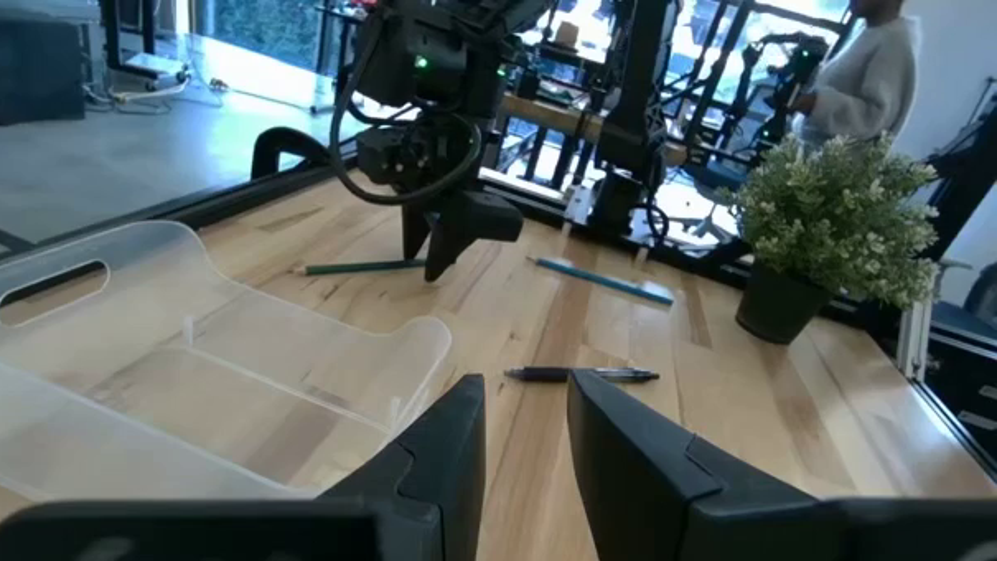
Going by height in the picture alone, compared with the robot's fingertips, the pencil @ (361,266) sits higher.
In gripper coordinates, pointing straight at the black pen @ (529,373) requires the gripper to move down.
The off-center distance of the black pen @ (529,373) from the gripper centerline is 3.1 centimeters to the right.
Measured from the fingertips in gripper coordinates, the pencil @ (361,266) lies 11.7 centimeters to the left, 8.3 centimeters down and 38.4 centimeters forward.
